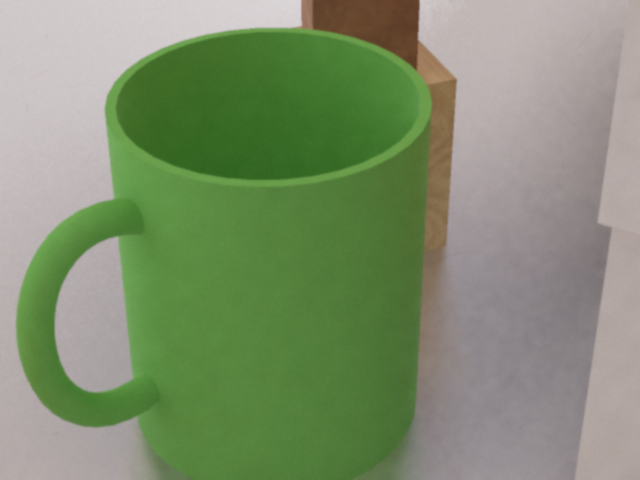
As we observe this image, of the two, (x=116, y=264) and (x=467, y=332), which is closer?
(x=467, y=332)

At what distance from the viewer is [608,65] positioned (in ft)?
1.987

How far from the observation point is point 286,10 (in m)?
0.653

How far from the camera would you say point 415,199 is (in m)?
0.359

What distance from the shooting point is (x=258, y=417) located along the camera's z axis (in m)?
0.371

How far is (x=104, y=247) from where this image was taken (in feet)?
1.607

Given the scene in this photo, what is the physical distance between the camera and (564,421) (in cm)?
41.4

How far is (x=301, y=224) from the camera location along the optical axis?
0.336 meters

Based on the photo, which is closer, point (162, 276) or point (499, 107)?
point (162, 276)

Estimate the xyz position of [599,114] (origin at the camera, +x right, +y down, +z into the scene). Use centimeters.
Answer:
(11.8, -5.3, 56.9)

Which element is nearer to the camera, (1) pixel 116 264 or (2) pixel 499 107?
(1) pixel 116 264

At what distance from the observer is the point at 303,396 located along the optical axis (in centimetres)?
36.8

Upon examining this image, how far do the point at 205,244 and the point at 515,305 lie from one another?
15.5 centimetres

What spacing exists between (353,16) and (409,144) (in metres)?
0.102

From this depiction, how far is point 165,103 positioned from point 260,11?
268mm

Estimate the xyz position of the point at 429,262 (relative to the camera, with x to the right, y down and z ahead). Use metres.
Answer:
(0.039, 0.008, 0.482)

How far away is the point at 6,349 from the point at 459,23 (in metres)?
0.295
